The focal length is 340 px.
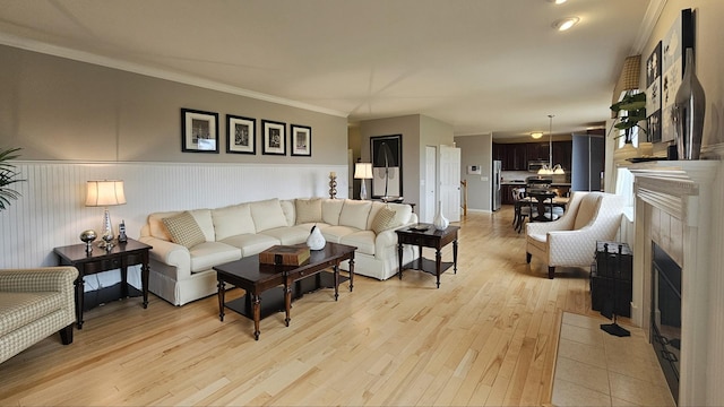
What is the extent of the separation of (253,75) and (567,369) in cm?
430

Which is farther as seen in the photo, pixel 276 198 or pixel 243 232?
pixel 276 198

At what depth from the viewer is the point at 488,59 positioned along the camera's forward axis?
3.67m

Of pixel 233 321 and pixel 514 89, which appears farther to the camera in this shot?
pixel 514 89

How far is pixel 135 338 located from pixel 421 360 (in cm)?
227

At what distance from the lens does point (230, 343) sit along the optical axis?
2.65 metres

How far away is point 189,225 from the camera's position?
148 inches

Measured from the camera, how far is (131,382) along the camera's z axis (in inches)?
85.0

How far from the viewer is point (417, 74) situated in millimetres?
4207

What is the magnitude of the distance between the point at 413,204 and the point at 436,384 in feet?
17.2

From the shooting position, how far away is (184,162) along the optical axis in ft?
14.1

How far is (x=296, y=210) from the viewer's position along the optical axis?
5438 millimetres

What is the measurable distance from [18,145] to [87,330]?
1.82 m

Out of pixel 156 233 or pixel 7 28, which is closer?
pixel 7 28

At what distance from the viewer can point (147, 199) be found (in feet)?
13.0

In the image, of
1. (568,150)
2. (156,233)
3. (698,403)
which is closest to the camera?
(698,403)

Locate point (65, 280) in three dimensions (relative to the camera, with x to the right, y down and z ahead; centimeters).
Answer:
(-220, 57, 250)

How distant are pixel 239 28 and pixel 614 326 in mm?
4019

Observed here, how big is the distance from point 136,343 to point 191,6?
2.62 m

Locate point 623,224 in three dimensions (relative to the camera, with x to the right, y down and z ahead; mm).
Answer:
(3010, 241, 3887)

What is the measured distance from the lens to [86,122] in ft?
11.4

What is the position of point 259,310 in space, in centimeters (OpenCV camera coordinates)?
(-84, 88, 278)

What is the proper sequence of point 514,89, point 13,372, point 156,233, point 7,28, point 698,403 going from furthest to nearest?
point 514,89 > point 156,233 > point 7,28 > point 13,372 > point 698,403
